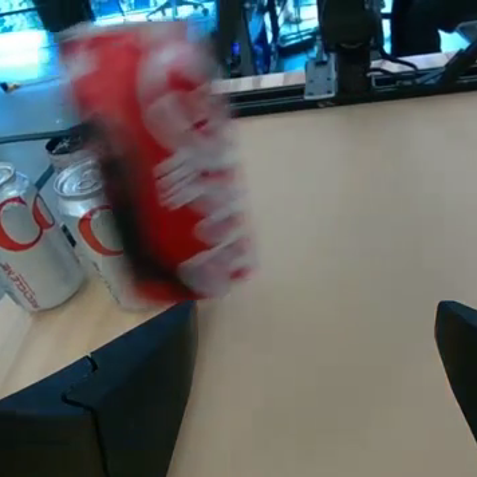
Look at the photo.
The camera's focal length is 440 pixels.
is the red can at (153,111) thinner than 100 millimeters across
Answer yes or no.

yes

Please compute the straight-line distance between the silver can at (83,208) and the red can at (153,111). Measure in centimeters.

Close to 15.2 centimeters.

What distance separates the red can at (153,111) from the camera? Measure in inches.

About 7.1 inches from the camera.

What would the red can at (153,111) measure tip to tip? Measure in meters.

That's around 0.129 meters.

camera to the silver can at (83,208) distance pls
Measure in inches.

The camera is 11.9 inches from the silver can at (83,208).

